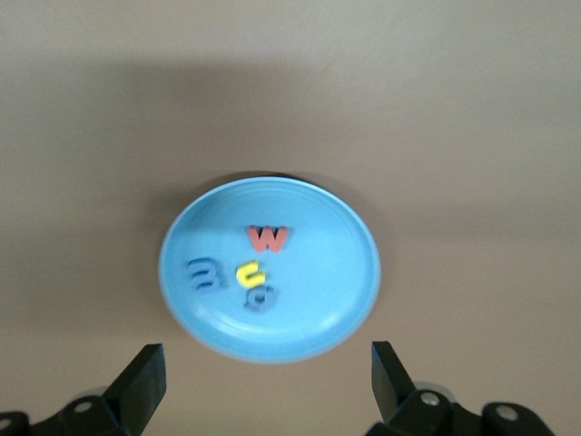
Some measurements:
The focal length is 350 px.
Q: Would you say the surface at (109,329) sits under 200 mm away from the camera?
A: no
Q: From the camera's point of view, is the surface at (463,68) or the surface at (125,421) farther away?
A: the surface at (463,68)
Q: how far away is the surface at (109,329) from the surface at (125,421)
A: 299 mm
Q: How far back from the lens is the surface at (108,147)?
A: 292 mm
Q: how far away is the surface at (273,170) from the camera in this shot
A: 303 mm
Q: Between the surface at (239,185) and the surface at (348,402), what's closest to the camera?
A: the surface at (239,185)
